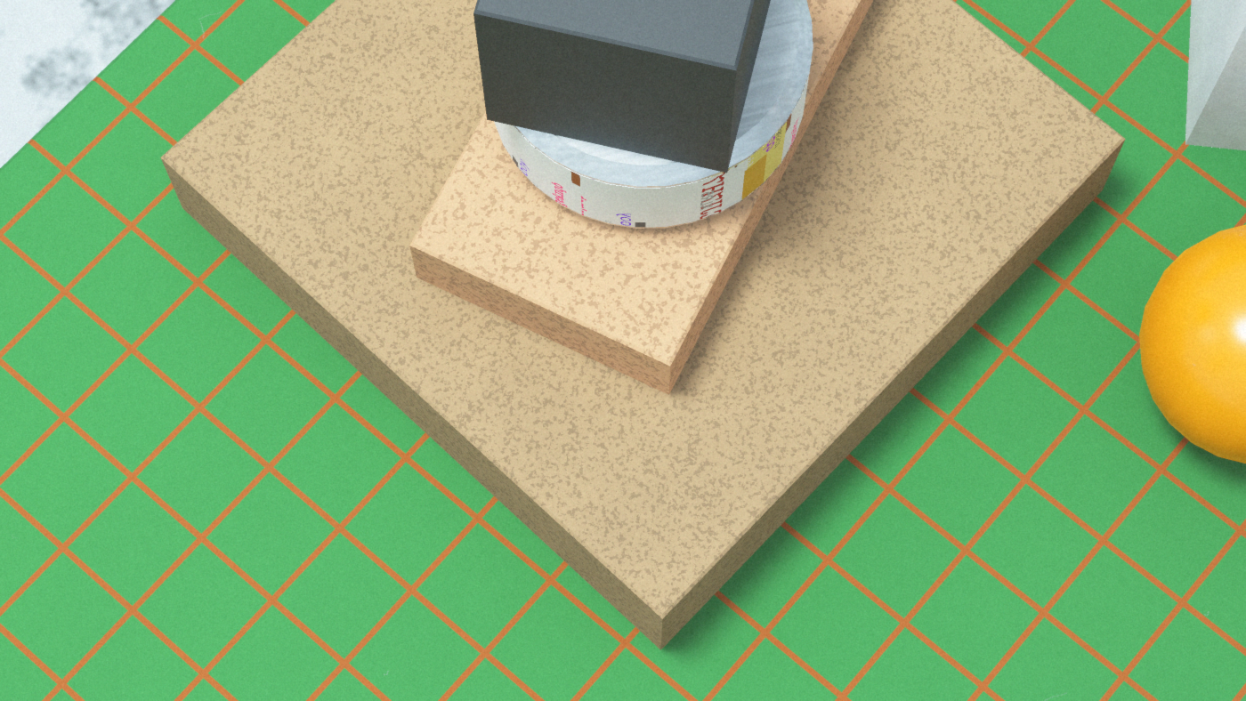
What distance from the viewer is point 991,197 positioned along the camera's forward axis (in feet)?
2.19

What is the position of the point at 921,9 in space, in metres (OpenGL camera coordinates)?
(0.085, 0.097, -0.687)

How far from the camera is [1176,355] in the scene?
0.64m

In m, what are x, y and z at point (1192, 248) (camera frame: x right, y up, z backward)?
(0.155, 0.028, -0.656)

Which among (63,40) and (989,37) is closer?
(989,37)

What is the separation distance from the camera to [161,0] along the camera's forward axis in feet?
4.62

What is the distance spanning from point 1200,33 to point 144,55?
313 mm

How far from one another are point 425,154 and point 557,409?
0.08 meters

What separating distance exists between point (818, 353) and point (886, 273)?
0.099 feet

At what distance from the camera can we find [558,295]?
63.1 centimetres

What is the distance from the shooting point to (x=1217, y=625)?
2.173 ft

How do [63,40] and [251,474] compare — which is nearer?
[251,474]

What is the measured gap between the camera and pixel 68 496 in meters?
0.68

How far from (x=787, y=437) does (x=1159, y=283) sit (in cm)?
11.2

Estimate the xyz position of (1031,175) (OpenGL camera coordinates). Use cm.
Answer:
(11.3, 4.8, -66.9)

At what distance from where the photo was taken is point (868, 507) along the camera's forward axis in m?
0.67

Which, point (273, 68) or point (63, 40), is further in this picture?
point (63, 40)

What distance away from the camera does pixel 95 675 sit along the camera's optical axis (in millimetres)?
658

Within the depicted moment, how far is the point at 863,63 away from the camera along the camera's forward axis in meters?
0.68

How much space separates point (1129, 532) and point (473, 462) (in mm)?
183

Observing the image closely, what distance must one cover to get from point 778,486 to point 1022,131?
0.410 feet
